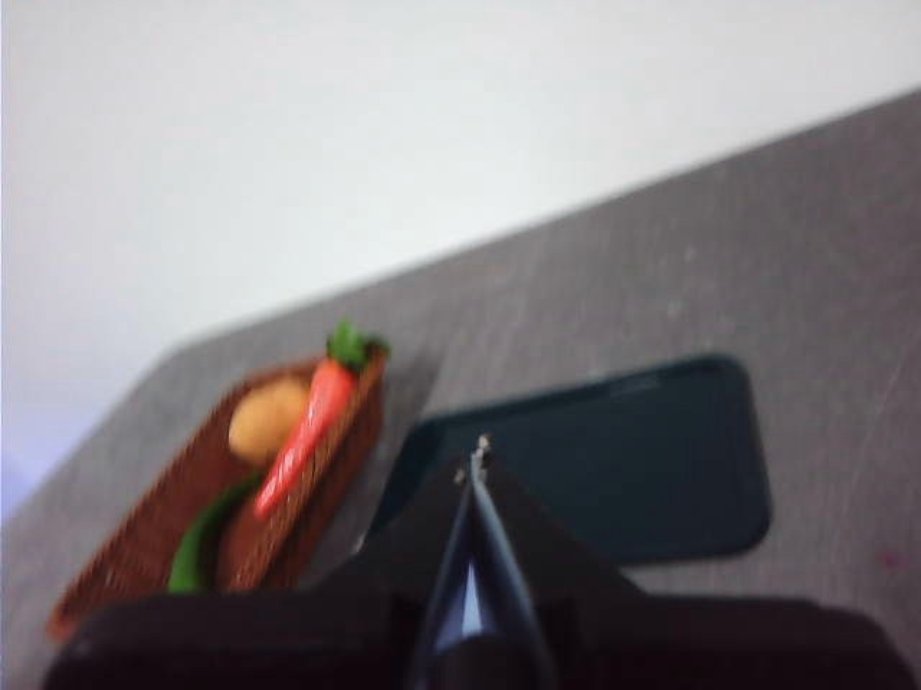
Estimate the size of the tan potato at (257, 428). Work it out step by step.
Real span: about 8.1 cm
Edge pixels: (240, 456), (290, 377)
Span in pixels = sqrt((290 - 240)^2 + (456 - 377)^2) = 93 px
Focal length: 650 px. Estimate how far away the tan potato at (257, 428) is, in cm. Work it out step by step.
Distance from the camera = focal length * real span / span in pixels = 650 * 8.1 / 93 = 56.6 cm
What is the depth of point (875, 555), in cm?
30.5
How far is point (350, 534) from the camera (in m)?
0.490
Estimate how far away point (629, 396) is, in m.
0.465
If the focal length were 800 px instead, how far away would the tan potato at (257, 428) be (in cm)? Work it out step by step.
Distance from the camera = focal length * real span / span in pixels = 800 * 8.1 / 93 = 69.7 cm
